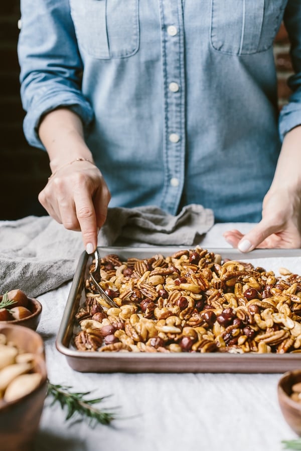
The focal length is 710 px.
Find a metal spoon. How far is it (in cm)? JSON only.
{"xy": [98, 279], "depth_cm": 76.7}
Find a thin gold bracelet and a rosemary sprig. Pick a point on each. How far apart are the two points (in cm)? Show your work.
Thin gold bracelet: at (70, 163), depth ≈ 82.6 cm
Rosemary sprig: at (79, 405), depth ≈ 58.3 cm
Difference in the image plane ≈ 22.3 cm
Depth difference = 82.6 - 58.3 = 24.3 cm
Distance = √(difference in the image plane² + depth difference²) = √(22.3² + 24.3²) = 33.0 cm
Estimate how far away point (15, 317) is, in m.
0.652
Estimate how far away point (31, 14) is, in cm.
95.7
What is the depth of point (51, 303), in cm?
75.7
